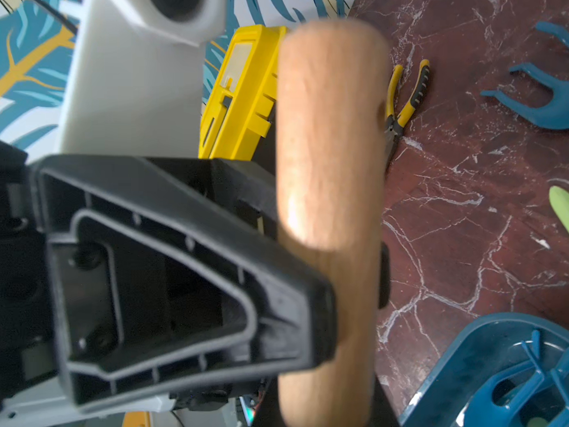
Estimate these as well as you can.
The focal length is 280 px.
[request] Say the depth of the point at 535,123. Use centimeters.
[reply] 22.4
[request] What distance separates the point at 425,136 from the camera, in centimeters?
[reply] 33.1
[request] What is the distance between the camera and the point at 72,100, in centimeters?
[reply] 9.7
